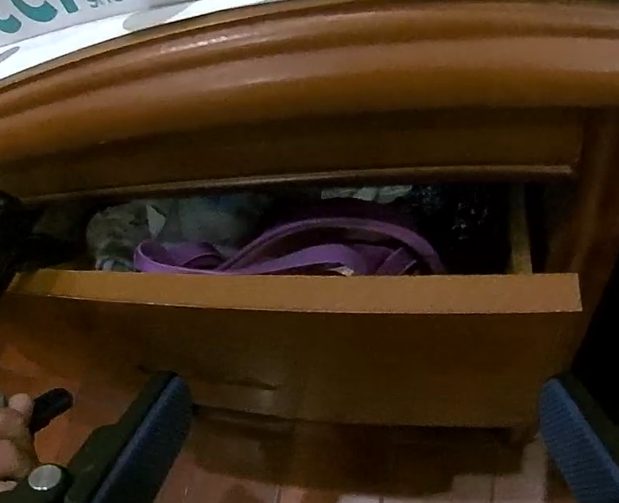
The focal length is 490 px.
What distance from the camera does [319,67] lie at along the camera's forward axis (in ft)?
0.375

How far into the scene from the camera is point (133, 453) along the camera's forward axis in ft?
0.281

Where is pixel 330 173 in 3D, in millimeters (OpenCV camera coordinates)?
(8, -30, 187)

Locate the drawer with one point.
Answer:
(293, 315)

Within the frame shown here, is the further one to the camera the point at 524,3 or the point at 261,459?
the point at 261,459

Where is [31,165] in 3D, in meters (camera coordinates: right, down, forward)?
(-0.142, -0.042, 0.217)

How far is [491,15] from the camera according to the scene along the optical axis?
9.7 cm

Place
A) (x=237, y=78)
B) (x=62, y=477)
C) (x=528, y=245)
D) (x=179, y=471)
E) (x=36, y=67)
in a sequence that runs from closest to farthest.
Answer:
(x=62, y=477) → (x=237, y=78) → (x=36, y=67) → (x=528, y=245) → (x=179, y=471)

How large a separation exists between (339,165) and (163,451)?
0.399ft

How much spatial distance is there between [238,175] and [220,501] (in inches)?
17.42

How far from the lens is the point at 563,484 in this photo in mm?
410

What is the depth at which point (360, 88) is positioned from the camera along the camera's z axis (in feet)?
0.374

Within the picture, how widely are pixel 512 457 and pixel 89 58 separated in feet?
1.635

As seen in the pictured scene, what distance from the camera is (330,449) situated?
50.6cm

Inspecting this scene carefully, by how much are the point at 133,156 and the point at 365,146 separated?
0.099 metres

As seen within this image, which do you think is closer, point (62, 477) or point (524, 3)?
point (62, 477)

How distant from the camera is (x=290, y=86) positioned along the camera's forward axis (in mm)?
118

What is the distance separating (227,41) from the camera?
0.389 feet
